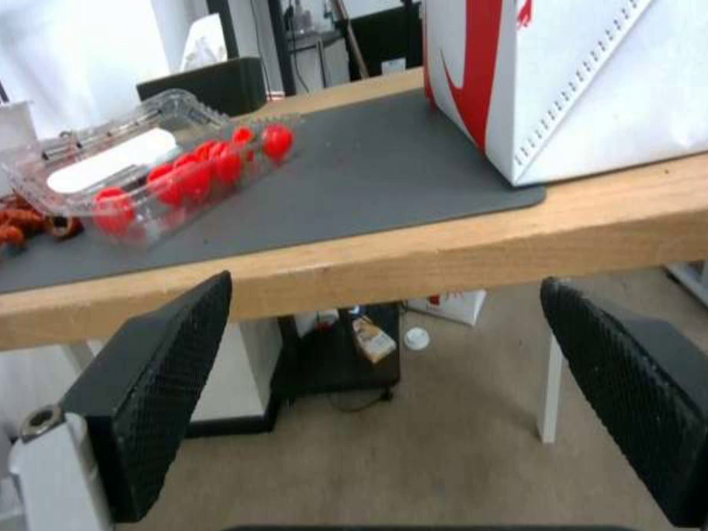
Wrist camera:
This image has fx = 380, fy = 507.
<question>how far away is the spot at [161, 61] from the bag at [599, 66]
I need it in millimeters. No need to be exact.</question>
<answer>approx. 859 mm</answer>
<question>please estimate depth for the bag at [599, 66]
I need it in millimeters. No need to be exact.</question>
<answer>approx. 204 mm</answer>
<question>How much distance separates the camera from the spot at [161, 61] (millimeters)? No need to be exact.</question>
<answer>approx. 813 mm</answer>
<question>Of the spot at [88, 295] and the spot at [287, 460], which one is farther from the camera?</question>
<answer>the spot at [287, 460]</answer>
<question>Along the viewing direction, how far away is the spot at [257, 360] (millimeters)? No need to be exact.</question>
<answer>approx. 1176 mm</answer>
<question>Please tell me the depth of the spot at [49, 367] as seen from the camera. I need it in millimeters. No need to be exact.</question>
<answer>approx. 1120 mm</answer>
<question>What distance is the spot at [67, 78] from the camera at (millimeters)? No need to be exact.</question>
<answer>approx. 843 mm</answer>
